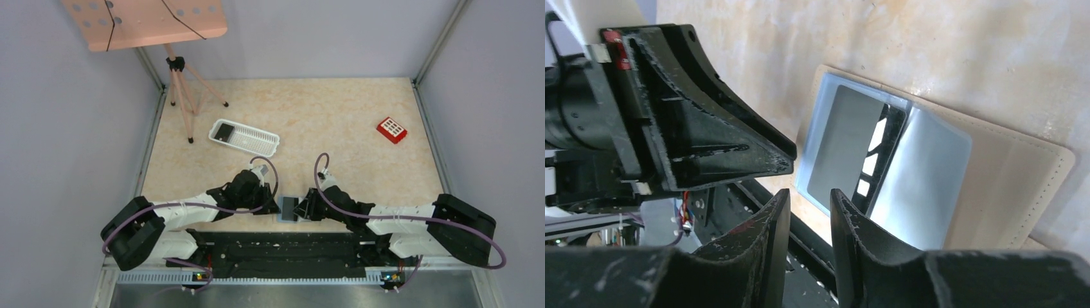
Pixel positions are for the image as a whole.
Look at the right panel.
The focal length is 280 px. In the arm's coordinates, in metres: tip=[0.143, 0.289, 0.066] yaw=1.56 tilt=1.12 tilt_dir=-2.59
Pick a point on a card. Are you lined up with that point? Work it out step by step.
Card: at (844, 147)
Where the gripper would land if it went straight down: (870, 186)
Gap right in the image ~ -0.023 m
Gap up in the image ~ 0.027 m
Image right, in the arm's axes = (cos(yaw), sin(yaw)) = (cos(1.56), sin(1.56)) = (0.011, 1.000)
Image up, in the arm's axes = (-sin(yaw), cos(yaw)) = (-1.000, 0.011)
Move = gap right * image right + gap up * image up = -0.023 * (0.011, 1.000) + 0.027 * (-1.000, 0.011) = (-0.027, -0.023) m
New position = tip + move = (0.143, 0.289) + (-0.027, -0.023) = (0.116, 0.266) m
Length of the move = sqrt((-0.027)**2 + (-0.023)**2) = 0.035 m
Lined up (within 0.02 m)? 0.035 >= 0.02, so no
